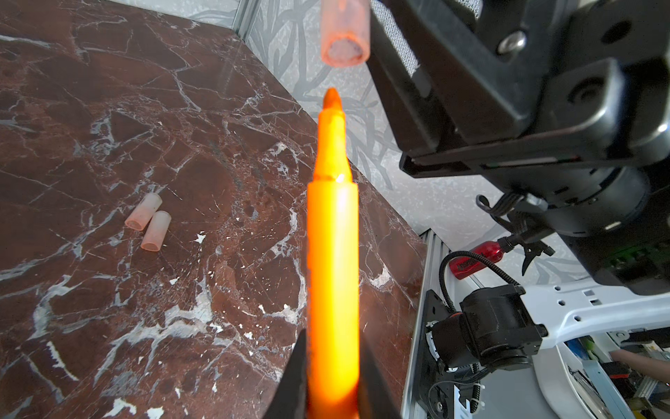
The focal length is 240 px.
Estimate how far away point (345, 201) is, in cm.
6.4
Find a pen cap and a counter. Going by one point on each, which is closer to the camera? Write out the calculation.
Pen cap: at (344, 36), depth ≈ 6.8 cm
Counter: at (108, 108), depth ≈ 27.9 cm
Depths: 6.8 < 27.9
Closer to the camera: pen cap
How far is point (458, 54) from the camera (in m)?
0.071
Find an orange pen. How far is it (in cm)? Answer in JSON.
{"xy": [332, 254], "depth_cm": 6.3}
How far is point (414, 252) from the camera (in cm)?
53.2
